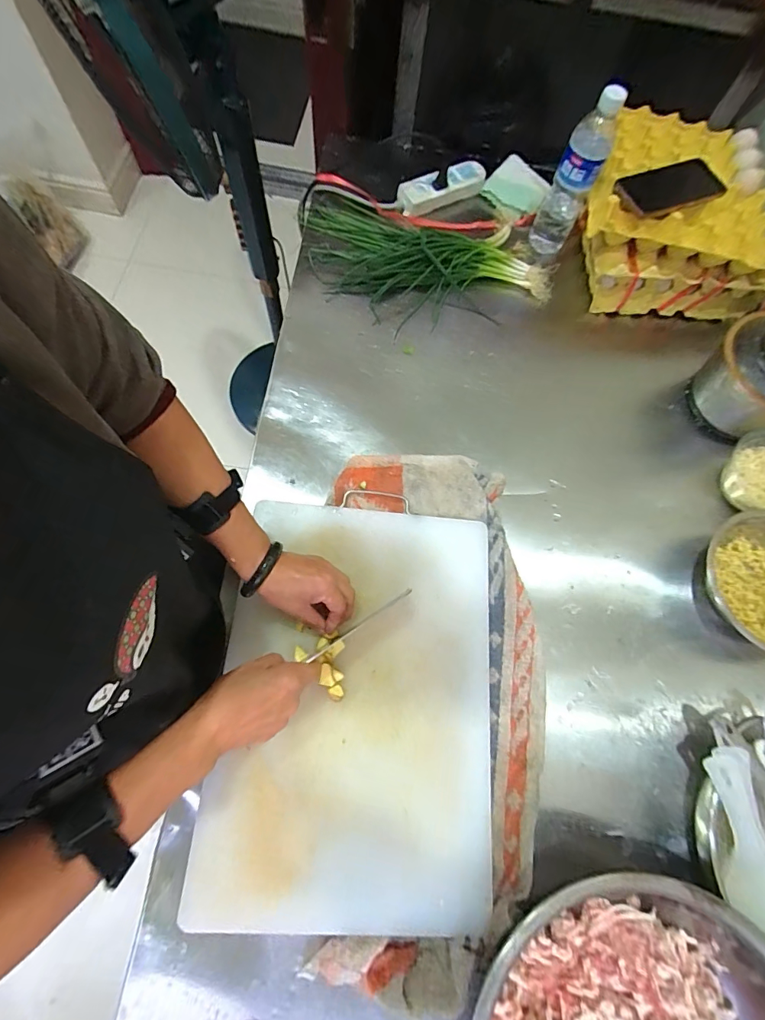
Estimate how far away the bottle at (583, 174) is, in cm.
65.2
